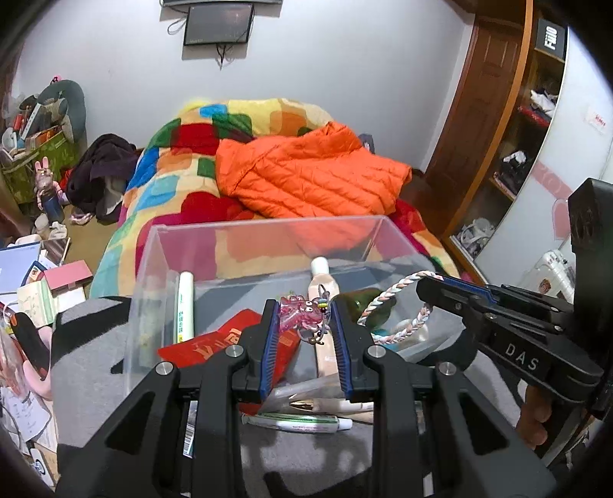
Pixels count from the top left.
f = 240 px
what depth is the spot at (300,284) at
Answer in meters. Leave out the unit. 0.265
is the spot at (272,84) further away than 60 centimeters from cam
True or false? True
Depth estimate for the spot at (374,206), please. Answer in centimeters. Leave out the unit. 49.0
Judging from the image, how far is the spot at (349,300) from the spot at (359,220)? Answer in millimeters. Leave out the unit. 104
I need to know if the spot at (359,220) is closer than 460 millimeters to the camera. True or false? True
